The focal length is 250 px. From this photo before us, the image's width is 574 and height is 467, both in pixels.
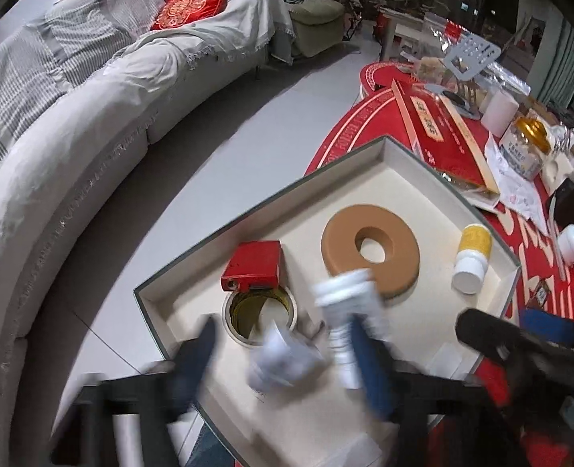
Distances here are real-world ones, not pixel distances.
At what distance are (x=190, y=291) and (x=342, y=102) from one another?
1.29 meters

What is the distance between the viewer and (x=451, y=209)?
0.22 meters

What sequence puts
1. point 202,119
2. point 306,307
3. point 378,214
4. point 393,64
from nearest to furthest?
point 306,307
point 378,214
point 393,64
point 202,119

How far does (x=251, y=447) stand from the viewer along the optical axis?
119 mm

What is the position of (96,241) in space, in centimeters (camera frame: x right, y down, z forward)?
(-68.3, 1.0, 69.5)

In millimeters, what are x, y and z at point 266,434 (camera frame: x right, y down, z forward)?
(-13, 137, 128)

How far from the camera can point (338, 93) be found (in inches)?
48.53

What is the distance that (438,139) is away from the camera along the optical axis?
27.3cm

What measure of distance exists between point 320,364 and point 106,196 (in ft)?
2.50

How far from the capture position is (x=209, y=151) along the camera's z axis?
2.992 ft

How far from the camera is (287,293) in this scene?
0.499 ft

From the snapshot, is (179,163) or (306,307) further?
(179,163)

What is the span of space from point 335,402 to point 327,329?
5.5 centimetres

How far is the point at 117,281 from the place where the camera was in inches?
24.75

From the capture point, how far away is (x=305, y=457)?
118 mm

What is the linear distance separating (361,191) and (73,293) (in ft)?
3.00

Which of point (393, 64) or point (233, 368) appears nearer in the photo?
point (233, 368)
